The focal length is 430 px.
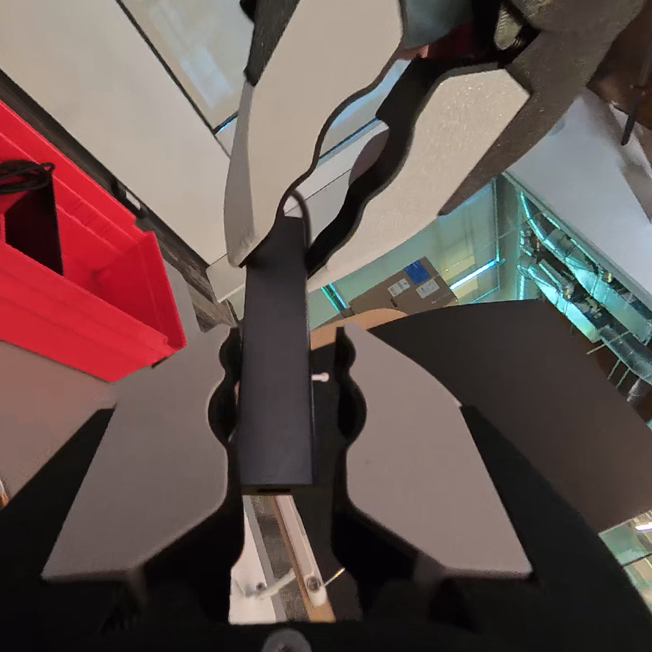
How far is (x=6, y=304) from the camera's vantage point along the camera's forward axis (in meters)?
0.343

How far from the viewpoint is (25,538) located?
6.1 cm

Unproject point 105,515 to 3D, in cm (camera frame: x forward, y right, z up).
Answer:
(6.6, -3.7, -3.1)

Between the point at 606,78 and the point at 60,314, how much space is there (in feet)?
13.384

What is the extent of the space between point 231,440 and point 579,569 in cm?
7.7

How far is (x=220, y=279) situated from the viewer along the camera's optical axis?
3.749 metres

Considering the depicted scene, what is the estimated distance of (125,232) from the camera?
1.854 ft

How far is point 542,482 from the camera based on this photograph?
0.079m

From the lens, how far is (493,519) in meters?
0.071

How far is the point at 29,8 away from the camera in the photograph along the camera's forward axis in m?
2.145

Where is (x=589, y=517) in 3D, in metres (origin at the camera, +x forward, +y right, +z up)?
(0.420, 0.245, -0.184)

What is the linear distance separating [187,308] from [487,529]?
82.2 cm

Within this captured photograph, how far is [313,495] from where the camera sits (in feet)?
1.372

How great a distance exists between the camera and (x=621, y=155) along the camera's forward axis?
3.096 meters

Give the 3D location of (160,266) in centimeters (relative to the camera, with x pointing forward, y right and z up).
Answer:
(55.3, -21.9, 7.4)
